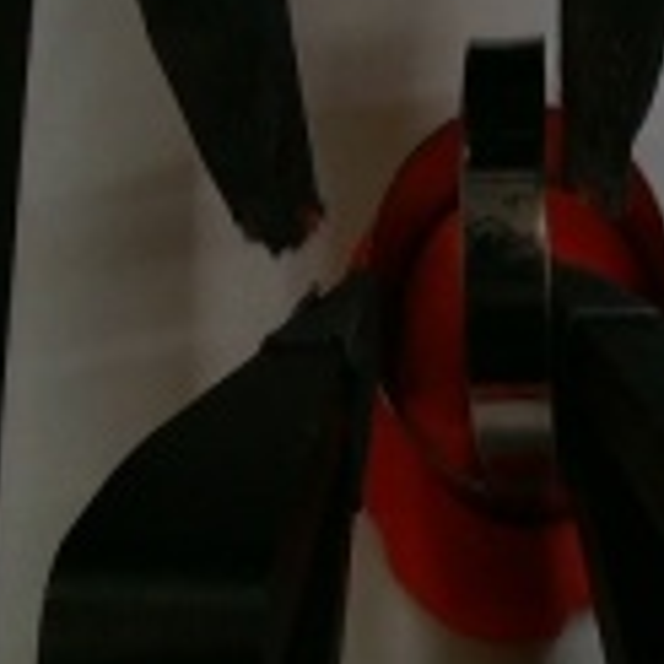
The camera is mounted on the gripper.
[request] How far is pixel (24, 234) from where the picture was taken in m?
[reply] 0.196
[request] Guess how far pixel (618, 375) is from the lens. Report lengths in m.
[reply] 0.099
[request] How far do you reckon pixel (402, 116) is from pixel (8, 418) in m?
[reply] 0.097
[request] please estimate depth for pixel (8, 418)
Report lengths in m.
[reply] 0.187
